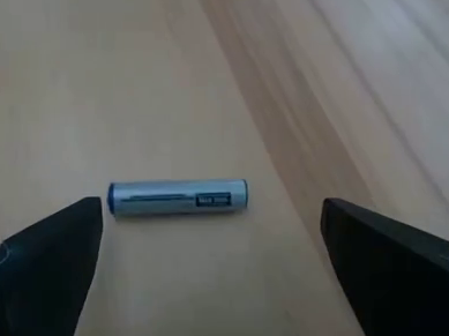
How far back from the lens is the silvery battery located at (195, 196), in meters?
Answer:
0.118
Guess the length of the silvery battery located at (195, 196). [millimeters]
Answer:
44
